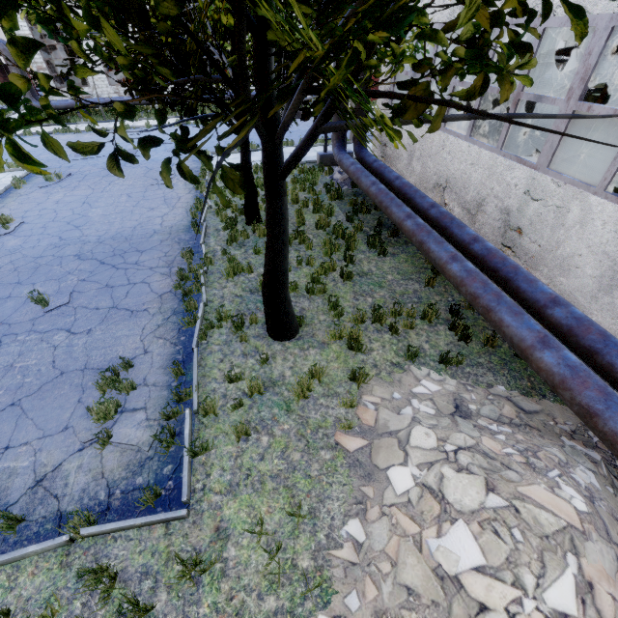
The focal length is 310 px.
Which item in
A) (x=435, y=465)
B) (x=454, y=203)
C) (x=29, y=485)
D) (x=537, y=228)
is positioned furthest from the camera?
(x=454, y=203)

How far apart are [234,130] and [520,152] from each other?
65.4 ft

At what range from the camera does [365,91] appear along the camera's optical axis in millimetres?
2918

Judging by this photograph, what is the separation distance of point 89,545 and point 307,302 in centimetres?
571

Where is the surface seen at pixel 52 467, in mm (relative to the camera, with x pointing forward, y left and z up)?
(4883, 4051, -2510)

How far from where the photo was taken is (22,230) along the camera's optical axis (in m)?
11.0

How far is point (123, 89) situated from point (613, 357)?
129 feet

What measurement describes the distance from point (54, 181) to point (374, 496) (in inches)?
744

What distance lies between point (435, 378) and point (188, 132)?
5586mm

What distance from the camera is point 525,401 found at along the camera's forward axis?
557 centimetres

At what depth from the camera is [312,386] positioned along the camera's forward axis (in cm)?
570

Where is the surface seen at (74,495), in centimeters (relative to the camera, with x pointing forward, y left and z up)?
(457, 347, -277)

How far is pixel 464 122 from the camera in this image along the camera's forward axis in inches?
576

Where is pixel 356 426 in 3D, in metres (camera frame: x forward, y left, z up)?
(5.28, -0.82, -2.01)

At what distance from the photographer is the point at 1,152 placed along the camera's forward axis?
194cm

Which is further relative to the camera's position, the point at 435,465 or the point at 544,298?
the point at 544,298

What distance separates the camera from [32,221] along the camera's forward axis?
1156 centimetres

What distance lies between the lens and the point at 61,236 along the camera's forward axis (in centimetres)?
1066

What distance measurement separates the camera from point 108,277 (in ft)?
28.7

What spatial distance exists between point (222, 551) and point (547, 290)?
697 centimetres

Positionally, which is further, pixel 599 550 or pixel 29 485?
pixel 29 485

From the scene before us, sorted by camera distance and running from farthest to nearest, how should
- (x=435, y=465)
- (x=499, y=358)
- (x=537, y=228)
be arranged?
(x=537, y=228) > (x=499, y=358) > (x=435, y=465)

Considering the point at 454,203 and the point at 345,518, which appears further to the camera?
the point at 454,203
